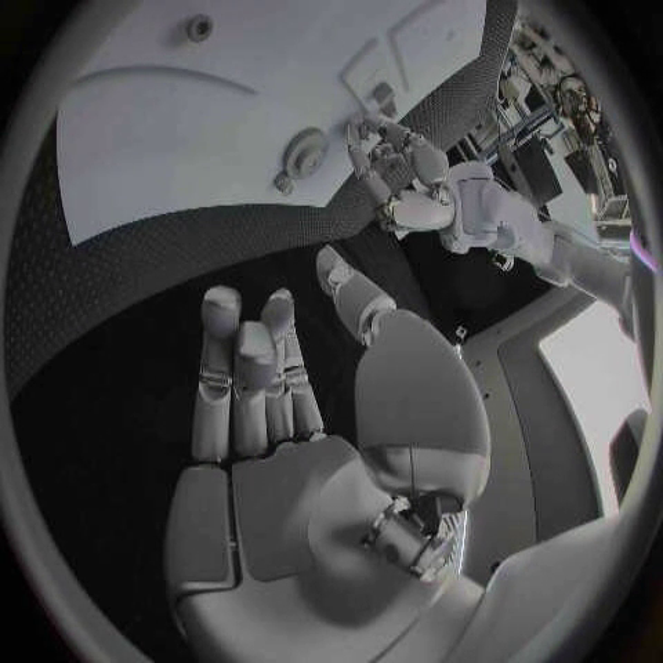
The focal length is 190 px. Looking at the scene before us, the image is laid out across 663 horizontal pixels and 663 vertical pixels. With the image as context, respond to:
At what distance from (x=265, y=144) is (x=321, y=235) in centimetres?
36.2

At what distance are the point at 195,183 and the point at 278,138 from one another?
3.65 inches

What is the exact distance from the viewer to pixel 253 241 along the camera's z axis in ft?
0.973

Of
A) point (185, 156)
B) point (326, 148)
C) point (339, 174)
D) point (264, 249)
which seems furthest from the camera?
point (264, 249)

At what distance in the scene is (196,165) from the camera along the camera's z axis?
0.116 m

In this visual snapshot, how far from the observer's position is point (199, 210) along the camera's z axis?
16.4cm

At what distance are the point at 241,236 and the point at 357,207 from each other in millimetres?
358

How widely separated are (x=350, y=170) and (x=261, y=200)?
0.580 feet

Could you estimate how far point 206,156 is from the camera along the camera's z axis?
11.6 cm

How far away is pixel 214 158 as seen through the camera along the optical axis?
0.405 ft

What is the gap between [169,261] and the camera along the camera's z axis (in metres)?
0.183

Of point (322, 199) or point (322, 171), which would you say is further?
point (322, 199)

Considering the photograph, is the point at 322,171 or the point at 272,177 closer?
the point at 272,177

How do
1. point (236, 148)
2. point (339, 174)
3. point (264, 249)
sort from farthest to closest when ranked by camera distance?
1. point (264, 249)
2. point (339, 174)
3. point (236, 148)

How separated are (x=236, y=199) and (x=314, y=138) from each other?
0.109m

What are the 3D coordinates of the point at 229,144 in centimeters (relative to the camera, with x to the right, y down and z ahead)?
(-9.0, -13.7, 12.3)

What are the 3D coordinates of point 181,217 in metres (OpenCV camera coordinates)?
(-0.160, -0.100, 0.151)

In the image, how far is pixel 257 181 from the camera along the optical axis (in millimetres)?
188

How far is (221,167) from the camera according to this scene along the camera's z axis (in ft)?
0.453

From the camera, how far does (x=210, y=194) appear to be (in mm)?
154

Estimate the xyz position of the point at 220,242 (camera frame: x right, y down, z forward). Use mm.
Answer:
(-159, -105, 235)

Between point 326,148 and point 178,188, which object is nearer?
point 178,188

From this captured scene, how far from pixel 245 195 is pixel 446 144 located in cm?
60.7
